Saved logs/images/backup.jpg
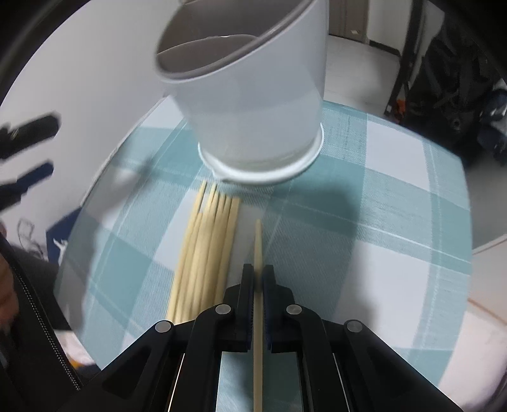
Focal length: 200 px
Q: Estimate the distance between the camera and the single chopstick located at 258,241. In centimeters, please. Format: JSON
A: {"value_cm": 14.1}
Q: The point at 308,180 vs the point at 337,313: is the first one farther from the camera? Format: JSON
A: {"value": true}
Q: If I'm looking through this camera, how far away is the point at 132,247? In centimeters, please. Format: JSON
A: {"value_cm": 15.3}
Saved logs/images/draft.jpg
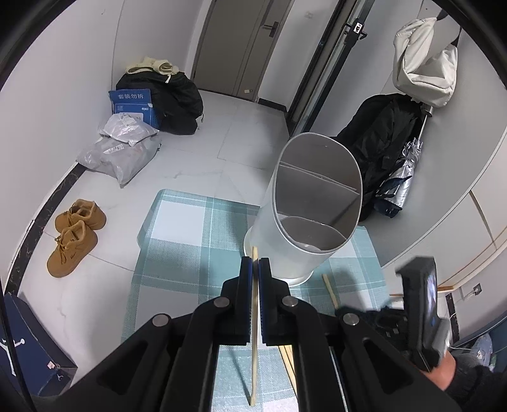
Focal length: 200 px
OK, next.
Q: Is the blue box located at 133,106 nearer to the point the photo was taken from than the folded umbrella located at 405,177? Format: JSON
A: {"value": false}
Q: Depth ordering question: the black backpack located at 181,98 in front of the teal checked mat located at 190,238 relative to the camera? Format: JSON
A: {"value": false}
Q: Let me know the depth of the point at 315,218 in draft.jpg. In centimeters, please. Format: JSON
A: {"value_cm": 23.9}
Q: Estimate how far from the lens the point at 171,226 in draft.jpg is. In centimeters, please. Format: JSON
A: {"value_cm": 27.0}
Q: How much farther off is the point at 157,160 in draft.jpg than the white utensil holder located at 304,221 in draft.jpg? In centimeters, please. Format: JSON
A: {"value_cm": 75.9}
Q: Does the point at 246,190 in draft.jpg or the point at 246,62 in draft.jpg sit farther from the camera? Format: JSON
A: {"value": "point at 246,62 in draft.jpg"}
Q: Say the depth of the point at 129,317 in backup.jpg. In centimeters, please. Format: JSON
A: {"value_cm": 12.7}
